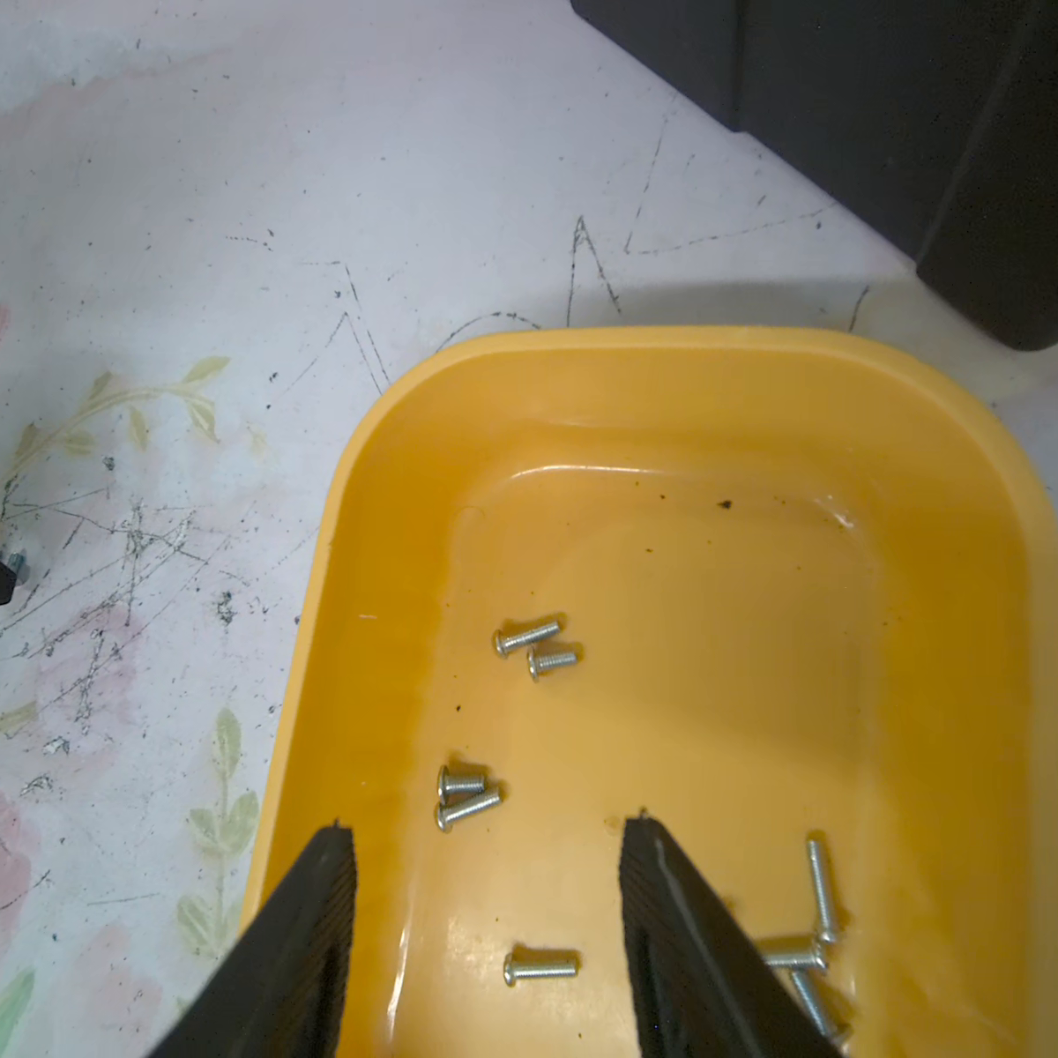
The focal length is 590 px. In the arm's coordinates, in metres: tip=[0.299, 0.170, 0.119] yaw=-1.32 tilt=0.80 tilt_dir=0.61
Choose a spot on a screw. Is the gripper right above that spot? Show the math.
Screw: pixel (545, 629)
Spot straight below the gripper: (594, 779)
Offset right in the picture ≈ -0.014 m
Offset up in the picture ≈ 0.044 m
Picture right, in the arm's axes = (cos(yaw), sin(yaw)) = (cos(-1.32), sin(-1.32)) = (0.248, -0.969)
Picture up, in the arm's axes = (-sin(yaw), cos(yaw)) = (0.969, 0.248)
Move = offset right * picture right + offset up * picture up = -0.014 * (0.248, -0.969) + 0.044 * (0.969, 0.248) = (0.039, 0.024) m
New position = tip + move = (0.299, 0.170) + (0.039, 0.024) = (0.338, 0.194) m
Distance to move = sqrt(0.039^2 + 0.024^2) = 0.046 m
Lined up (within 0.02 m)? 0.046 >= 0.02, so no
